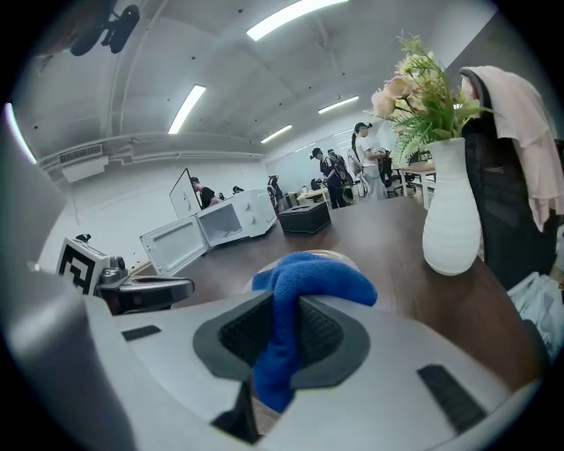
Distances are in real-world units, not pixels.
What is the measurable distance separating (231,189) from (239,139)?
2020mm

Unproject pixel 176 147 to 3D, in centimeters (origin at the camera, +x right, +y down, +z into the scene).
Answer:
(-289.8, -210.2, 271.0)

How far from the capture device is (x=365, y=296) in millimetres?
96

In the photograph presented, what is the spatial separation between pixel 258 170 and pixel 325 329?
6274 millimetres

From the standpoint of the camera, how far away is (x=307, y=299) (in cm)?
8.5

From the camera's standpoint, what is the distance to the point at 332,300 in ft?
0.264

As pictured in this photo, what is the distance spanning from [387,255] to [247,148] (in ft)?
19.282

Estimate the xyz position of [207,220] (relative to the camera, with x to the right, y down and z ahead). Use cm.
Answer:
(-52.7, -3.1, 84.3)

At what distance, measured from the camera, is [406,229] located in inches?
11.51

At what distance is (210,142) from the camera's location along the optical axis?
355.3 cm

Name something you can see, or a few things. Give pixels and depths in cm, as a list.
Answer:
- cloth (304,282): 9.5 cm

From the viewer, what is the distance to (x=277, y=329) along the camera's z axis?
91 millimetres

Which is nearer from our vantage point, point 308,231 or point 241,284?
point 241,284

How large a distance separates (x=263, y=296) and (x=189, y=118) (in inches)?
181.69

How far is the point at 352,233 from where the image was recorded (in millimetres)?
394

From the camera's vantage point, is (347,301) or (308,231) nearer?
(347,301)

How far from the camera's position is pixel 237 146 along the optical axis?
4468 mm

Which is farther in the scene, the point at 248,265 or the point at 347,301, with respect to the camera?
the point at 248,265
